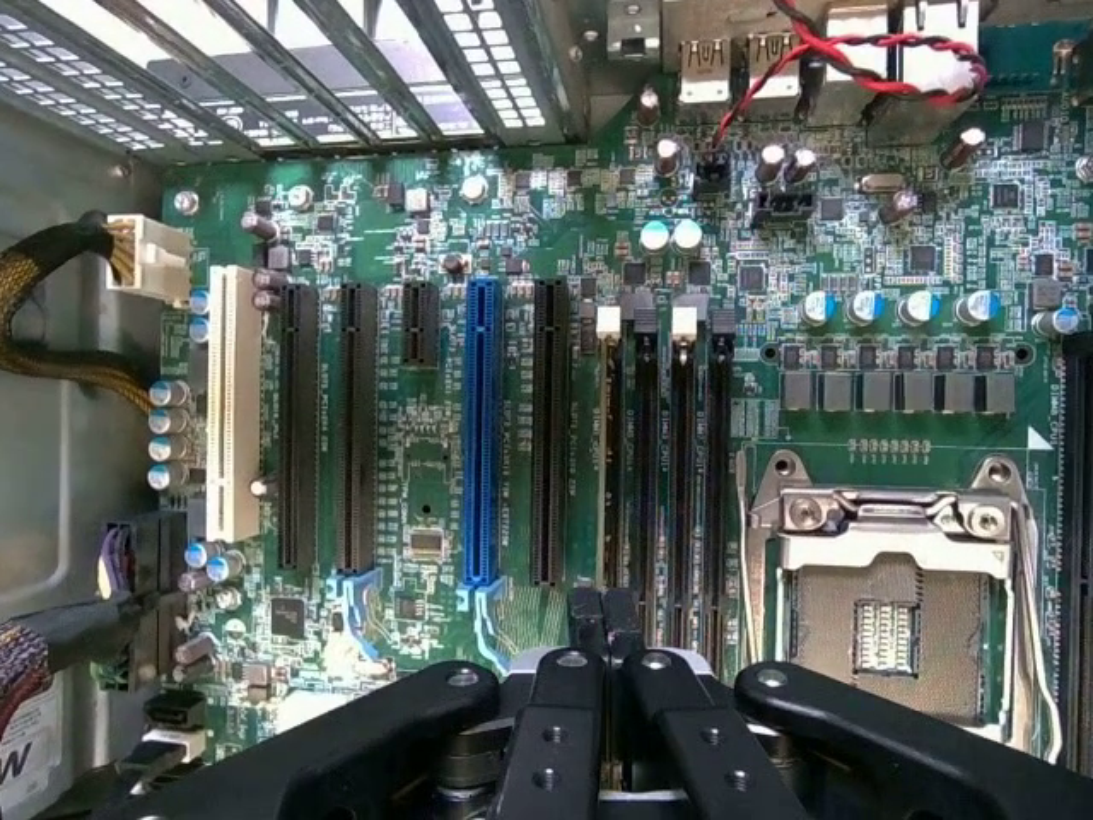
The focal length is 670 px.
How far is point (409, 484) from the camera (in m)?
0.211
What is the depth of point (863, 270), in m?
0.188
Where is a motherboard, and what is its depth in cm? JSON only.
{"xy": [742, 380], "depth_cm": 19.4}
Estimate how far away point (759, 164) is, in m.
0.187
